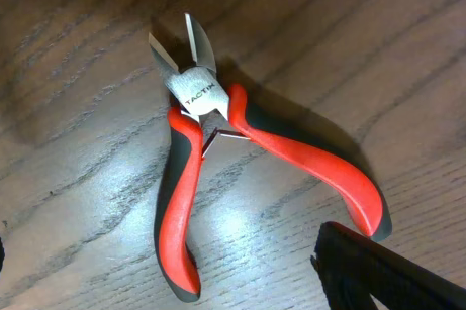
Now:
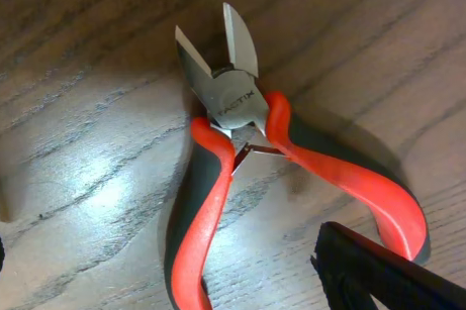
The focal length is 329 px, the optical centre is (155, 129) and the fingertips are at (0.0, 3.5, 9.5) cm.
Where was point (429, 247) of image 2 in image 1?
[390, 226]
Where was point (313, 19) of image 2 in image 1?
[268, 21]
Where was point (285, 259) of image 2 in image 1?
[265, 235]
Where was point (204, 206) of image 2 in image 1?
[180, 183]
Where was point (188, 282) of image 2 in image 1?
[174, 255]
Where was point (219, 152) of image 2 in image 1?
[189, 135]
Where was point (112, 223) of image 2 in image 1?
[110, 200]
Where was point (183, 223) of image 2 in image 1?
[164, 199]
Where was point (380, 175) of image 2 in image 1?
[340, 158]
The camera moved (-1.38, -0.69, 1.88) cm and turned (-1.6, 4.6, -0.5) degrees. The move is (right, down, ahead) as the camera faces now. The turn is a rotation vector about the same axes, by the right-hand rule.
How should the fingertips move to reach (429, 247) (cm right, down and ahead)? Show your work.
In image 1: (390, 226)
Lens distortion: small
With the camera's turn undone = (390, 226) rotated by (1.6, -4.6, 0.5) degrees = (350, 213)
Shift in x = 350 - 429 = -79 px
Pixels from centre = 350 - 155 = 195 px
Depth = (focal length * move right - pixels from centre * move ahead) / shift = (329 * (-1.38) - 195 * 1.88) / (-79) = (-454.02 - 366.6) / (-79) = -820.62 / (-79) = 10.4 cm
Right of the camera: about 8.8 cm
Down from the camera: about 3.8 cm
Offset = (right, down, depth) - fingertips = (8.8, 3.8, 10.4) - (0.0, 3.5, 9.5) = (8.8, 0.3, 0.9) cm
Between the fingers? no
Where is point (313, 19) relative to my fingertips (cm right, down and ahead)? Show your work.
In image 1: (268, 21)
Lens distortion: small
With the camera's turn undone = (268, 21) rotated by (1.6, -4.6, 0.5) degrees = (241, 14)
Shift in x = 241 - 313 = -72 px
Pixels from centre = 241 - 155 = 86 px
Depth = (focal length * move right - pixels from centre * move ahead) / shift = (329 * (-1.38) - 86 * 1.88) / (-72) = (-454.02 - 161.68) / (-72) = -615.7 / (-72) = 8.6 cm
Right of the camera = (x - centre x) * depth / focal length = (313 - 155) * 8.6 / 329 = 4.1 cm
Down from the camera = (y - centre y) * depth / focal length = (19 - 129) * 8.6 / 329 = -2.9 cm
Offset = (right, down, depth) - fingertips = (4.1, -2.9, 8.6) - (0.0, 3.5, 9.5) = (4.1, -6.4, -0.9) cm
Between the fingers? no
